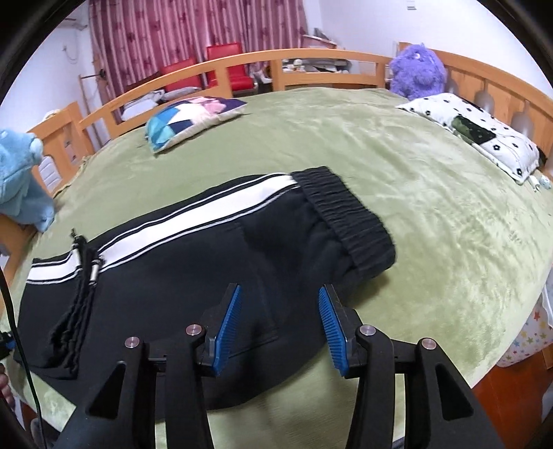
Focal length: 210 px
Say how far the spot at (x=391, y=277) is from the spot at (x=132, y=312). Report lengths in centimeters. Round it. Just the number. Answer: 29
Do you see a green blanket anywhere? Return a boolean. Answer: true
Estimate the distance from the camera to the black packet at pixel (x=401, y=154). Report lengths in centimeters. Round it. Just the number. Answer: not visible
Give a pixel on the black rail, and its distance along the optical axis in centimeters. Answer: no black rail in view
